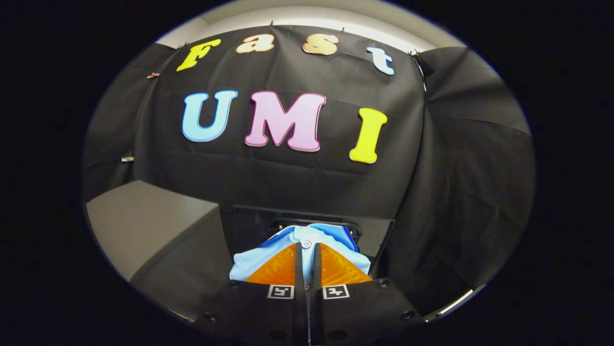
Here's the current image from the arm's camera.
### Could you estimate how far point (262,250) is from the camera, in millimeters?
It's roughly 139 millimeters from the lens.

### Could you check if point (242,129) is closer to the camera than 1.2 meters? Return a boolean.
true

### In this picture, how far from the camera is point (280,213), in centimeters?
It's about 31.8 centimeters away.

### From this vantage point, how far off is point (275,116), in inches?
Roughly 26.1 inches from the viewpoint.

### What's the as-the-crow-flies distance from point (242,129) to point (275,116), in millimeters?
My estimate is 173 millimeters.

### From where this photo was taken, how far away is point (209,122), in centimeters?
About 62.8 centimeters from the camera.

